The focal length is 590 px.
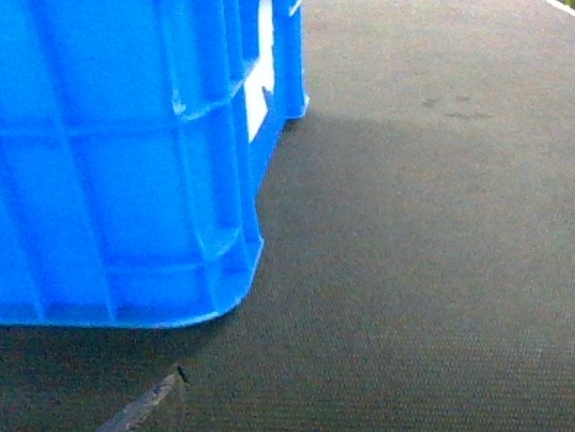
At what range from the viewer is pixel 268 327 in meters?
0.267

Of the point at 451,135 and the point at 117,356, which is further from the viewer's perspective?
the point at 451,135

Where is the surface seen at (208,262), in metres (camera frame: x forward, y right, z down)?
(0.252, -0.033, 0.020)

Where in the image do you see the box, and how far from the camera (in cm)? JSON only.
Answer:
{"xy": [56, 110], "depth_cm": 20.9}

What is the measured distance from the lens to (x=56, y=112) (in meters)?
0.209

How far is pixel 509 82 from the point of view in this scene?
0.672 meters

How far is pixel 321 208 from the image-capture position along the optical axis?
0.374 metres

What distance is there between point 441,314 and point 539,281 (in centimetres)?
6.1

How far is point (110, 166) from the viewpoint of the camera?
0.737 feet

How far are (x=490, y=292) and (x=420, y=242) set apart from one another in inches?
2.33

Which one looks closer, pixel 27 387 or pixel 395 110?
pixel 27 387

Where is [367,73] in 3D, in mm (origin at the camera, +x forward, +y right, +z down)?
(710, 97, -169)

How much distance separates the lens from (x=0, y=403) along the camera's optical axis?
24.1 centimetres

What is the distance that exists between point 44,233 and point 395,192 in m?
0.226

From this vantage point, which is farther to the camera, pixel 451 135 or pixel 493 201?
pixel 451 135

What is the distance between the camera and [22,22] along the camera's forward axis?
20.1cm

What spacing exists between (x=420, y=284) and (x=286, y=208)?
116 mm

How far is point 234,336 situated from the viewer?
26.2cm
